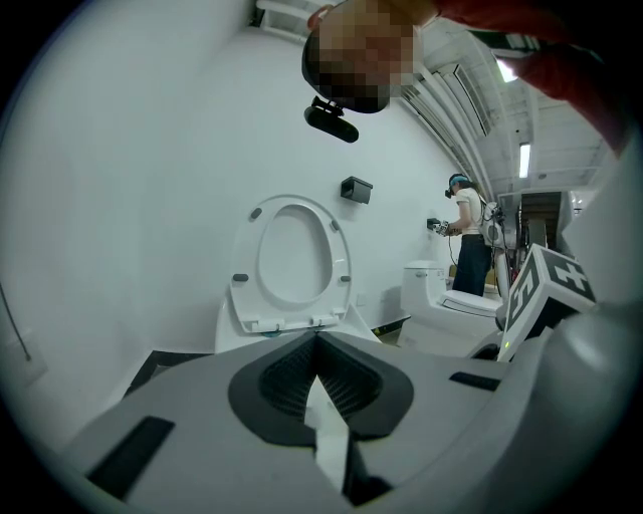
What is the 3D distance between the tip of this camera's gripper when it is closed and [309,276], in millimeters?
352

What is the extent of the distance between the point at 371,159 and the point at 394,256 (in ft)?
2.557

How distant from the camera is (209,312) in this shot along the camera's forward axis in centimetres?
60.0

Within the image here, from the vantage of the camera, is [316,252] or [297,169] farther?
[297,169]

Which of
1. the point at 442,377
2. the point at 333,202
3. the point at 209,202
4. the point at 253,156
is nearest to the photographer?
the point at 442,377

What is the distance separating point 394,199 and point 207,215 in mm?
1271

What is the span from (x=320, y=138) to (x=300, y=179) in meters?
0.342

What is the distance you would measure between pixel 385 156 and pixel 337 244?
1.098 m

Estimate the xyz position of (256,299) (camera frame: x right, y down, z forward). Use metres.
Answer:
(-0.162, 0.106, 0.363)

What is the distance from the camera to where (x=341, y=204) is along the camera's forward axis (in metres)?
0.890

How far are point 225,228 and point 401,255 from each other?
4.122ft

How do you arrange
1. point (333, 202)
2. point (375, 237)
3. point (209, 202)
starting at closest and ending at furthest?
point (209, 202), point (333, 202), point (375, 237)

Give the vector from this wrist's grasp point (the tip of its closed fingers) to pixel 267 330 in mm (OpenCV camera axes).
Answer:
(-143, 134, 247)

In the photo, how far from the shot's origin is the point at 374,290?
41.64 inches

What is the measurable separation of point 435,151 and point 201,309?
298.8 centimetres

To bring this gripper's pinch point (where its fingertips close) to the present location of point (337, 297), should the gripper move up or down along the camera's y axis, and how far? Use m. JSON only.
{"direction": "down", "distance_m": 0.071}

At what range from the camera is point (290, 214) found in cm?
46.5

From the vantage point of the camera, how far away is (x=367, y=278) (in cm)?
101.6

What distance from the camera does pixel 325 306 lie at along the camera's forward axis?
44.6 centimetres

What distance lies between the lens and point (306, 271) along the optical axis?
0.461 meters

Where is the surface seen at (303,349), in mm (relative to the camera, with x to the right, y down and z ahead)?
(-11, 62, 93)

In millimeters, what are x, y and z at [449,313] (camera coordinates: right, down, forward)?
(712, 308, 661)

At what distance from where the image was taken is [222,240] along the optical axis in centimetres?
61.8

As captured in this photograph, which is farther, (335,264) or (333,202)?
(333,202)

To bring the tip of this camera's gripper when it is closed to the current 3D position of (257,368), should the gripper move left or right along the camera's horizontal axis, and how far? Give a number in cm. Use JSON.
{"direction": "left", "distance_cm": 3.7}

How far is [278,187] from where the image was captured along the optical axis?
2.353 ft

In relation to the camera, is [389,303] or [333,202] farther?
[389,303]
